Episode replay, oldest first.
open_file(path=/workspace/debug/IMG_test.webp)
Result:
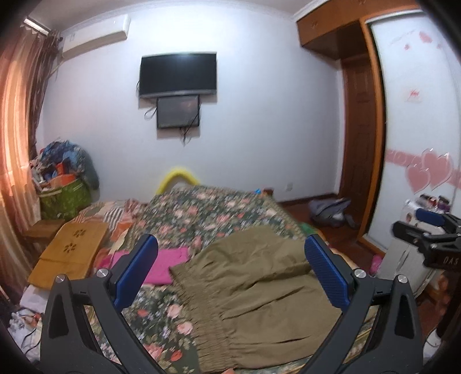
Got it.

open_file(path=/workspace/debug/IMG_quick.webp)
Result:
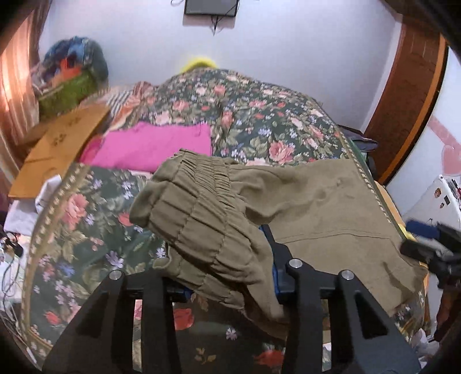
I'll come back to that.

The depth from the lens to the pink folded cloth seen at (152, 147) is 0.32 meters.
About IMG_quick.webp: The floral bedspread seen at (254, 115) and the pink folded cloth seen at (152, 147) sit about 0.25 meters from each other.
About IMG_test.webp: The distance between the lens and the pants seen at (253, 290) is 0.32 meters.
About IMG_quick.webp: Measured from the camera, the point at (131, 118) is 0.50 meters away.
